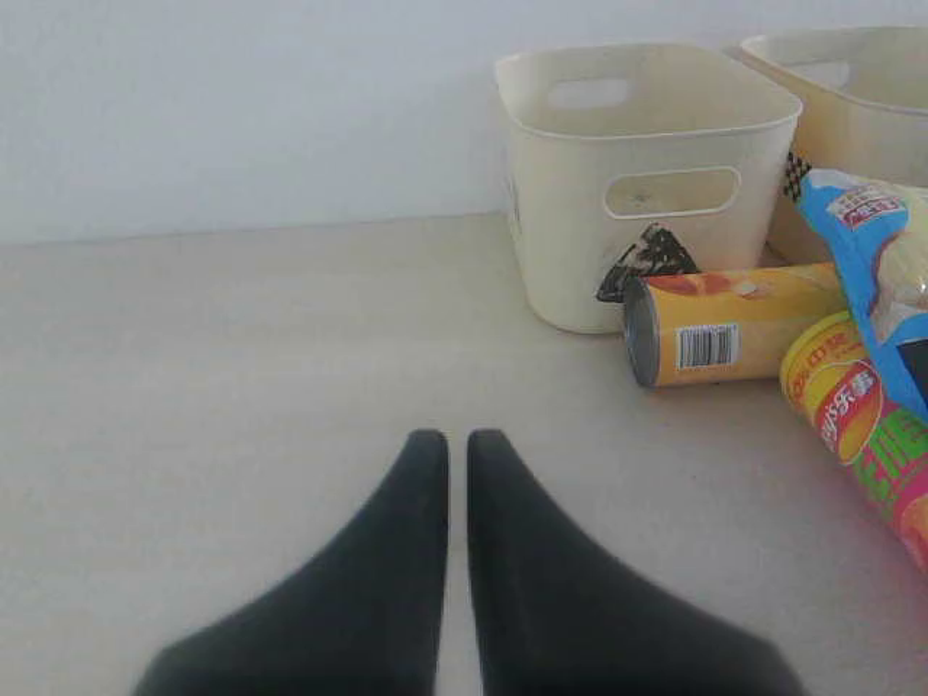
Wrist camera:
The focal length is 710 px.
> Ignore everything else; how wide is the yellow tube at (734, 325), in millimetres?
64 millimetres
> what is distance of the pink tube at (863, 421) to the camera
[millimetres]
325 millimetres
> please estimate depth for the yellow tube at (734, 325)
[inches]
15.9 inches
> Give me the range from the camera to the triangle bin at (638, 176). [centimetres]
42.3 centimetres
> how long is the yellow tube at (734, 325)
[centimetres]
11.4 centimetres
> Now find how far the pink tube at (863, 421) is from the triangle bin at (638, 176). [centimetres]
18.0 centimetres
